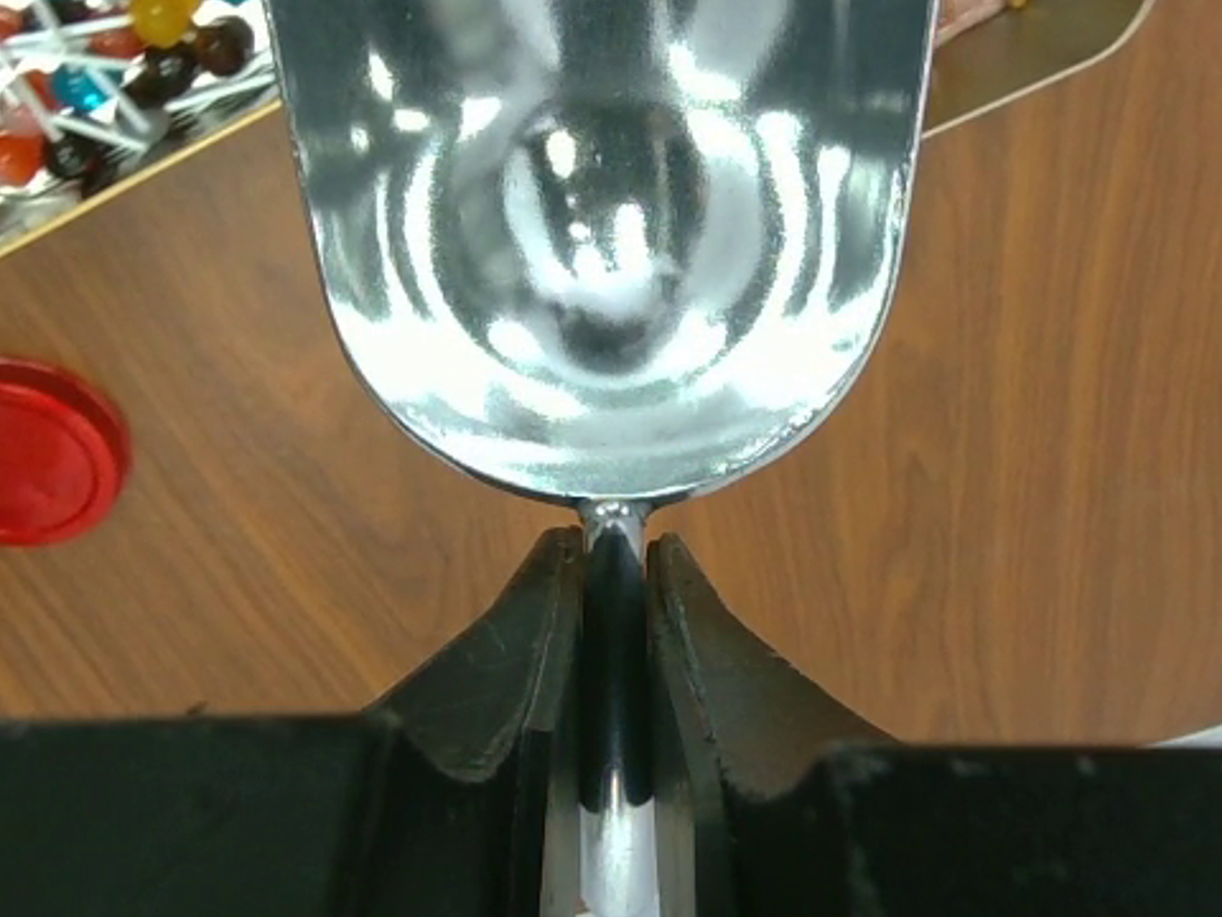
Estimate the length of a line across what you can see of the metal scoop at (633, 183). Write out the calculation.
Physical span ≈ 6.0 cm
Opposite edges: (304, 183), (910, 183)
Span in pixels = 910 - 304 = 606 px
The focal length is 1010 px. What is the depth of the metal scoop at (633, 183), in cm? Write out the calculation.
Depth = focal length * physical span / span in pixels = 1010 * 6.0 / 606 = 10.0 cm
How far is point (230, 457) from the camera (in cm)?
33.2
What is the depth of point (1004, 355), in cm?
37.3
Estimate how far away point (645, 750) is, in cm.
11.5
